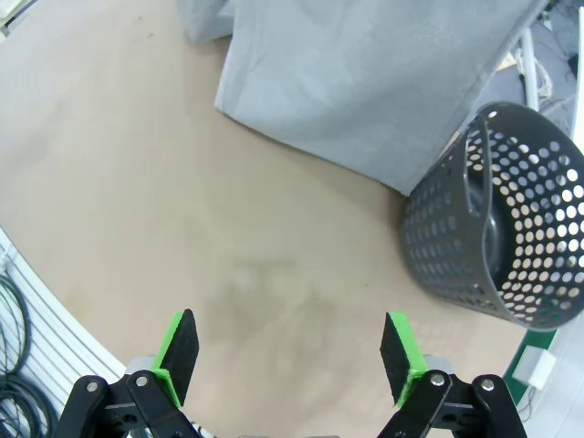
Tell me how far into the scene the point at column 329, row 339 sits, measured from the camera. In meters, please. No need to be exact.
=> 0.41m
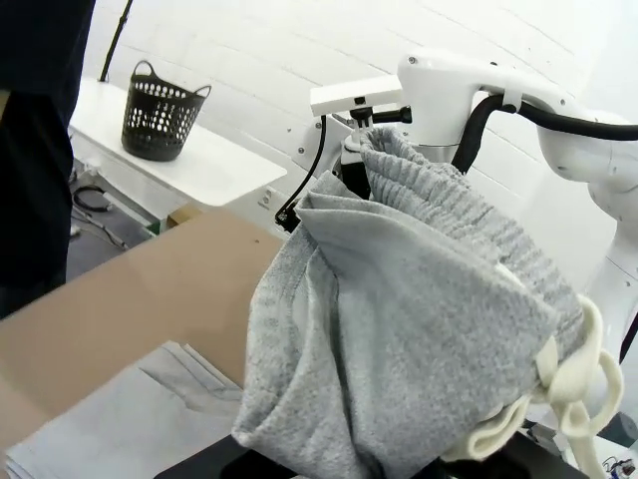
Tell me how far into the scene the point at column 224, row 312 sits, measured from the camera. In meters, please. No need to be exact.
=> 0.55m
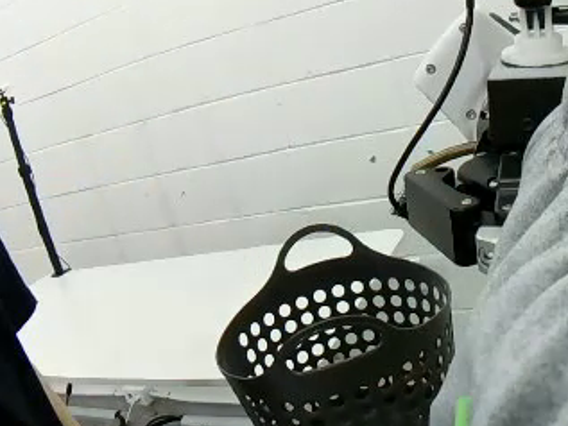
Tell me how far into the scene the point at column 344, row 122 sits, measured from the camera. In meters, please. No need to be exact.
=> 1.76m
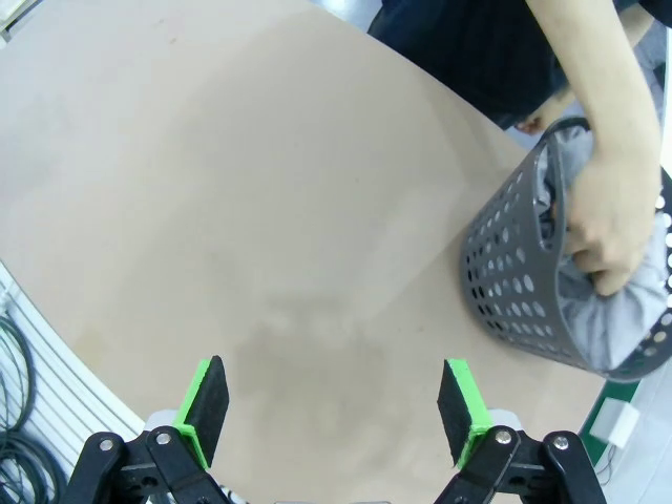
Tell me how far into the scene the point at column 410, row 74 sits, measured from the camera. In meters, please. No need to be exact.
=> 0.48m
